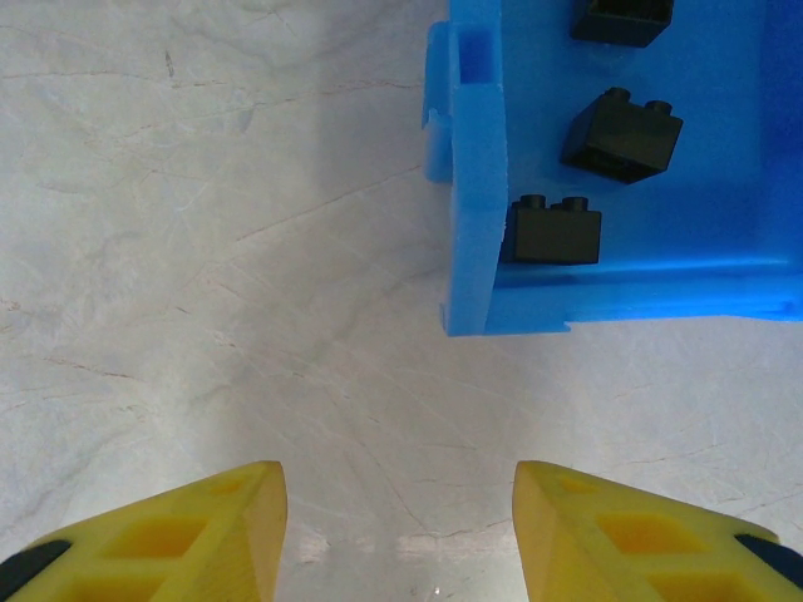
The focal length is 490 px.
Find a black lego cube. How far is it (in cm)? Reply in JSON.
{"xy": [622, 141], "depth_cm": 17.7}
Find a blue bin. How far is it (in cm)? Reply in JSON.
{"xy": [704, 237], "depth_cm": 20.8}
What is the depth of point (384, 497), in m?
0.223
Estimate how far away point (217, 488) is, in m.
0.079
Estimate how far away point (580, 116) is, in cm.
19.3
